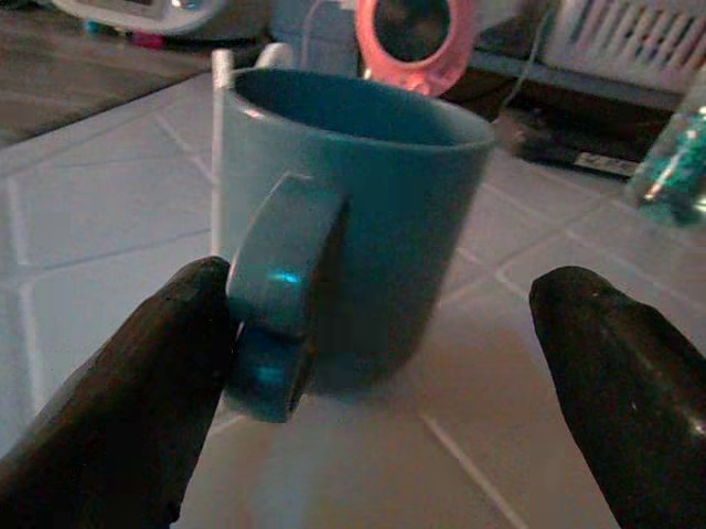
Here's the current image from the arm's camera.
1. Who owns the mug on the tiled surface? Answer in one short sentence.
The photo can't tell me who owns it.
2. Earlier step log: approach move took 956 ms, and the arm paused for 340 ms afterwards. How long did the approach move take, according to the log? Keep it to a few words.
956 ms
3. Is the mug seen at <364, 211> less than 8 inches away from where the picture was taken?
yes
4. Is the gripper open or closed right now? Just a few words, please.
It is open.
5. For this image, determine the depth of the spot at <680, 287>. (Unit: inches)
Depth: 11.0 inches.
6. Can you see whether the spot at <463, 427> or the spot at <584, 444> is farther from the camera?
The spot at <463, 427> is deeper.
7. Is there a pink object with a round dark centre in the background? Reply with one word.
Yes
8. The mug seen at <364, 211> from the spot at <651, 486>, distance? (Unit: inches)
Estimated: 2.8 inches.
